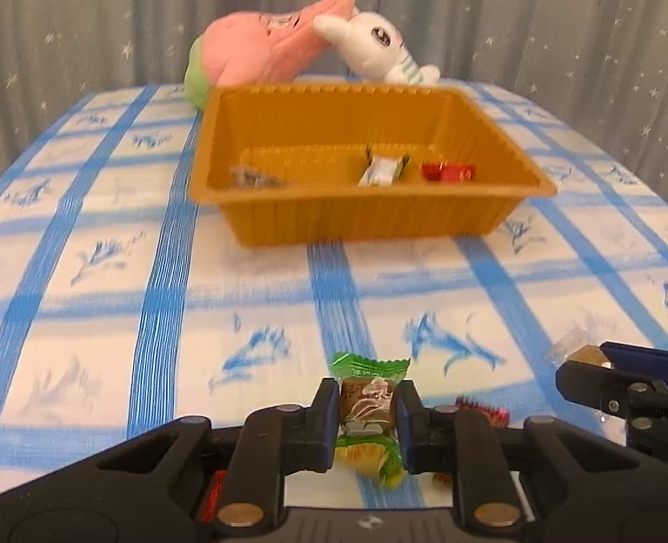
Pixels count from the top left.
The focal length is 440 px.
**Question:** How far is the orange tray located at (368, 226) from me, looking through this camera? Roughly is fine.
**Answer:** 13 in

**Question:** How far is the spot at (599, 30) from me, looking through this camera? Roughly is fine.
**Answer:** 29 in

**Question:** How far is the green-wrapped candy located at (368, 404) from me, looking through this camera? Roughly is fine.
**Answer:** 5 in

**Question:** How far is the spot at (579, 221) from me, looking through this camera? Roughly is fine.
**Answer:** 15 in

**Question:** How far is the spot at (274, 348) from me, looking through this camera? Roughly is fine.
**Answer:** 10 in

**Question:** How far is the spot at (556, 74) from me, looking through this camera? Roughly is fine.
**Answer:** 32 in

